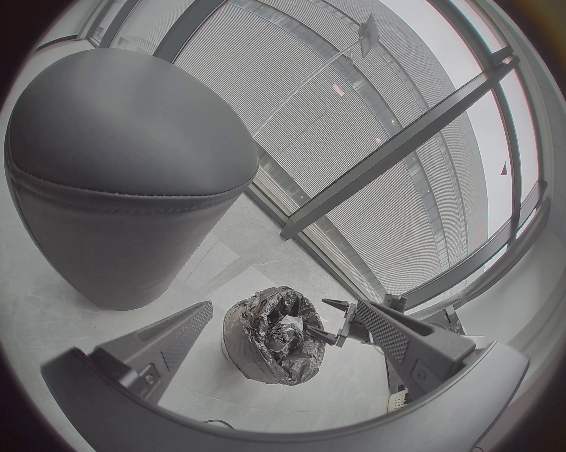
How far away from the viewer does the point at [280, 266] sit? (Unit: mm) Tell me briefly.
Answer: Roughly 783 millimetres from the viewpoint.
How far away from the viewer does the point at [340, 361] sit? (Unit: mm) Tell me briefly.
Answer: Roughly 650 millimetres from the viewpoint.
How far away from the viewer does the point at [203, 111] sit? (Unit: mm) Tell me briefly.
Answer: Roughly 132 millimetres from the viewpoint.
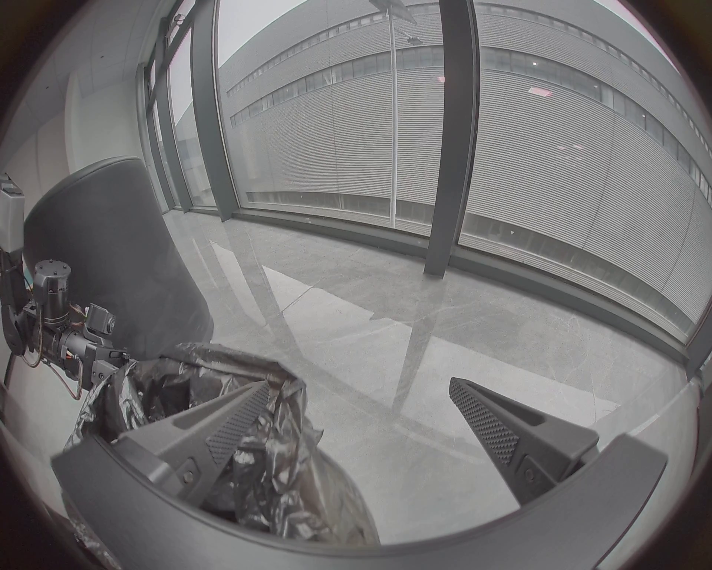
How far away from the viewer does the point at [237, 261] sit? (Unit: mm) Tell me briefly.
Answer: Roughly 715 millimetres from the viewpoint.
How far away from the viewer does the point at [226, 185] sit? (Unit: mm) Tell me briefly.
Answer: Roughly 1111 millimetres from the viewpoint.
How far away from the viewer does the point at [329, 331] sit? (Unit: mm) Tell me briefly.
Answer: Roughly 418 millimetres from the viewpoint.
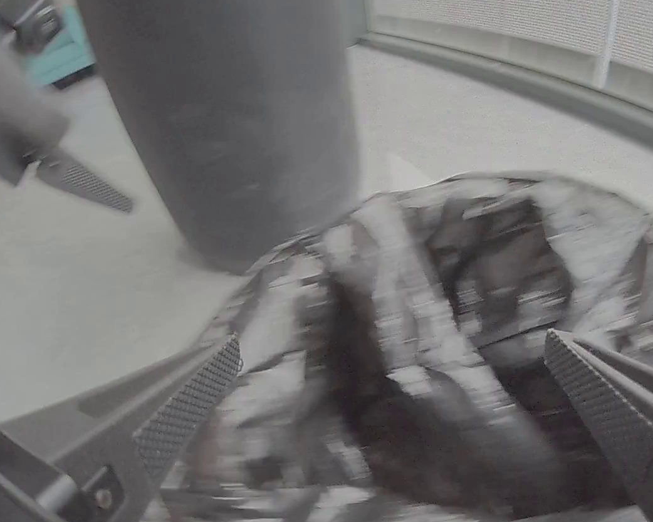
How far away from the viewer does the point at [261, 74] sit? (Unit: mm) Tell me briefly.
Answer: Roughly 276 millimetres from the viewpoint.
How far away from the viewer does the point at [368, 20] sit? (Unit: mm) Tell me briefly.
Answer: Roughly 1223 millimetres from the viewpoint.
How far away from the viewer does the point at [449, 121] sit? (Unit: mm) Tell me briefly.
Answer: Roughly 668 millimetres from the viewpoint.
